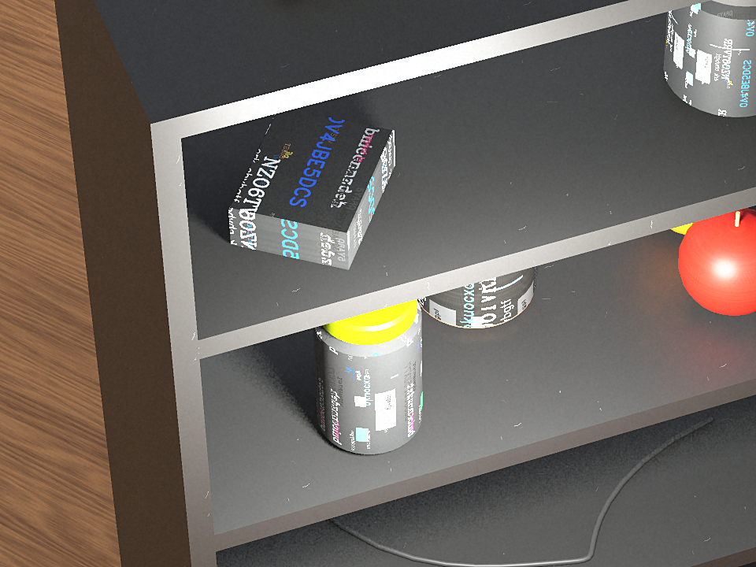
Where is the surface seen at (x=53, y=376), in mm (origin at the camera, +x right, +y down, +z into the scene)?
(-237, 68, 2361)

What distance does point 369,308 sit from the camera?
1.73 meters

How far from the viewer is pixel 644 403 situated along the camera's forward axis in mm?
1883

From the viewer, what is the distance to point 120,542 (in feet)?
6.90

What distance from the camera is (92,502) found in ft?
7.48

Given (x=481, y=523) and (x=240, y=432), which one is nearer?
(x=240, y=432)

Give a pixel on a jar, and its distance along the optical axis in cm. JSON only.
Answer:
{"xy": [370, 379], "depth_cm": 180.5}

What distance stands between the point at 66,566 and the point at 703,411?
0.46 meters

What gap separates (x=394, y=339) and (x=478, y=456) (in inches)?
4.12

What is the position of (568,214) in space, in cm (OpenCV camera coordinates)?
(10.4, -3.8, 176.2)

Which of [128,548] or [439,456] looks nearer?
[439,456]

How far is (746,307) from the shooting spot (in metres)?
1.90

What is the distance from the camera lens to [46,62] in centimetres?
259.4

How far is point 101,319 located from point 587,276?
0.964 feet

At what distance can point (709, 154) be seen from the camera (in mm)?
1793

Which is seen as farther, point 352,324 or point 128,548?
point 128,548

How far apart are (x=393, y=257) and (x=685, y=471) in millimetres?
391

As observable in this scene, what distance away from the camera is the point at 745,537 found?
2.02 m
